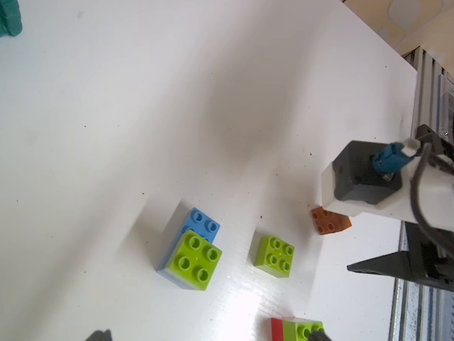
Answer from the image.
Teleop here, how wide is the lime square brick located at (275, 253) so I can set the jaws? The physical width of the lime square brick located at (275, 253) comes out to 37 millimeters.
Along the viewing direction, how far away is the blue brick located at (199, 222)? Measured from the camera, the blue brick located at (199, 222) is 234 millimeters away.
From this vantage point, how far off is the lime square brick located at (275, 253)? The distance from the camera to the lime square brick located at (275, 253) is 262 millimeters.
